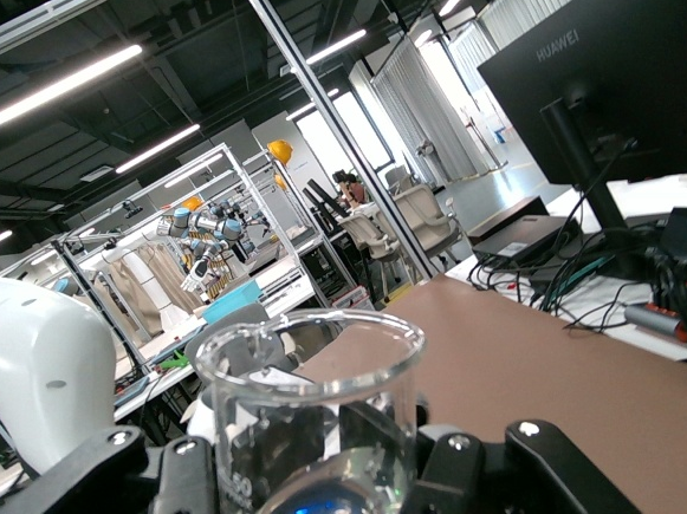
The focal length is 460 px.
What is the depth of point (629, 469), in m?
0.454
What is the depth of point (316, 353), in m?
0.136
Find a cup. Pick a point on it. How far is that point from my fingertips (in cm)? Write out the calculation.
Where the fingertips would meet: pixel (334, 398), depth ≈ 16.4 cm
Cup: pixel (316, 395), depth ≈ 9.1 cm
Ahead = object depth - fingertip depth = 9.1 - 16.4 = -7.3 cm
Right of the fingertips ≈ 0.1 cm
Down from the fingertips ≈ -2.7 cm
Total distance = sqrt(ahead^2 + right^2 + down^2) = sqrt((-7.3)^2 + 0.1^2 + (-2.7)^2) = 7.8 cm
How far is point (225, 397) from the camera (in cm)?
9.6
